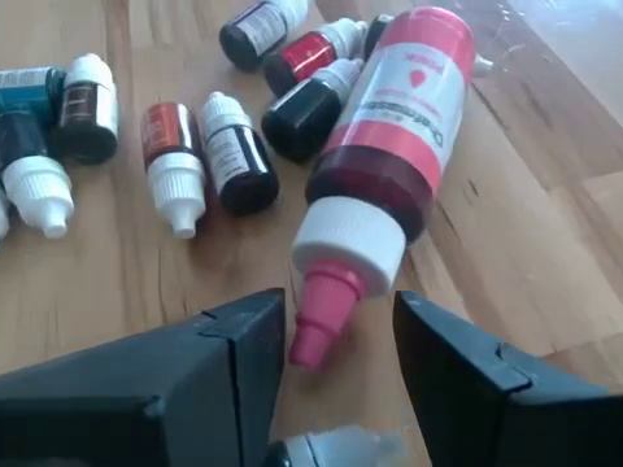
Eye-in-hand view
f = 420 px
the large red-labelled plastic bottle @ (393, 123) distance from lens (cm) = 11.4
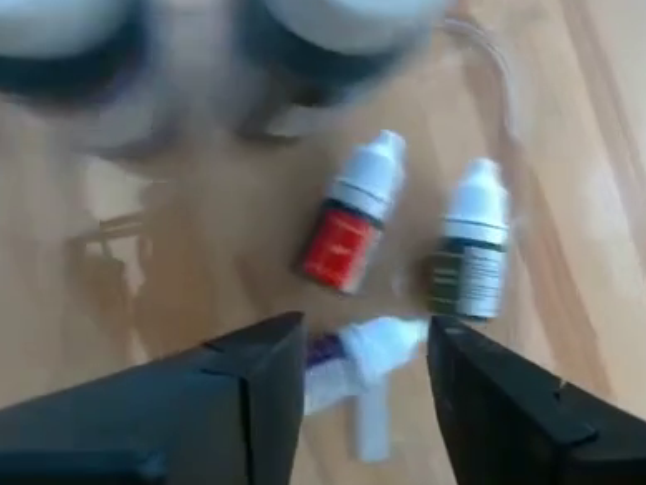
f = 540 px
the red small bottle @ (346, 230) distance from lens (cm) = 15.8
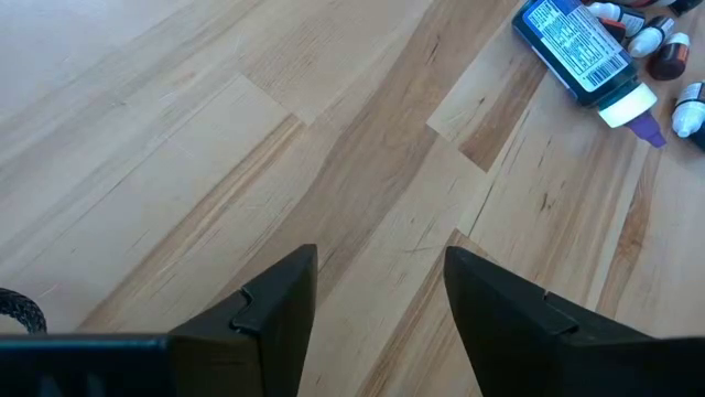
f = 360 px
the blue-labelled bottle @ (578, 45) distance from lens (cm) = 21.4
